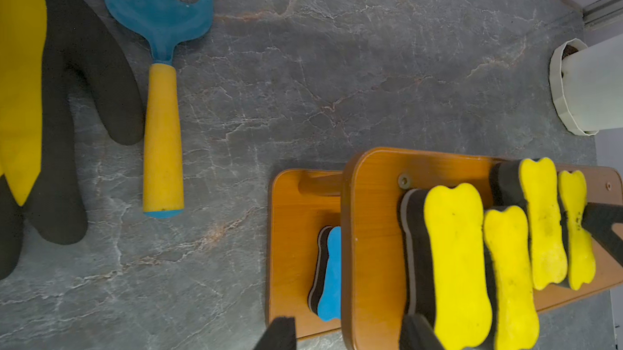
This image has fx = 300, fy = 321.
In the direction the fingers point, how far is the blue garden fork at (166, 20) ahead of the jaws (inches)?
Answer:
7.2 inches in the pointing direction.
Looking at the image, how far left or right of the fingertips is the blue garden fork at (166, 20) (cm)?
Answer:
13.2 centimetres left, approximately.
